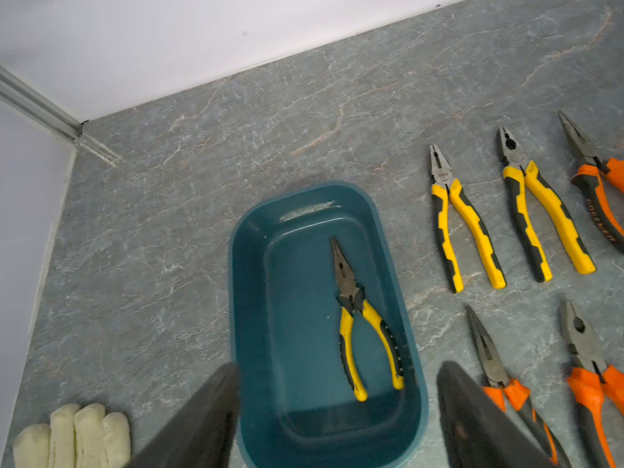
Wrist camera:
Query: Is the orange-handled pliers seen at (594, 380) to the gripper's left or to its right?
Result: right
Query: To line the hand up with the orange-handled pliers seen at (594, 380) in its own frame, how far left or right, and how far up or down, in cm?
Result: right: 22.8 cm / down: 13.9 cm
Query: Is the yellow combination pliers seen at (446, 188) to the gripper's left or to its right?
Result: right
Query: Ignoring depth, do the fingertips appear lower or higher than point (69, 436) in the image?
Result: higher
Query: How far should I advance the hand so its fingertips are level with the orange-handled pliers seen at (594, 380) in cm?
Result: 9.6 cm
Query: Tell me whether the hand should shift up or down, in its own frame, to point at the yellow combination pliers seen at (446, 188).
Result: down
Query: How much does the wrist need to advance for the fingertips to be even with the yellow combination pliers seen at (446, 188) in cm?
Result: 25.5 cm
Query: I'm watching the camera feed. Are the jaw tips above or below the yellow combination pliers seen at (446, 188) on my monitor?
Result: below
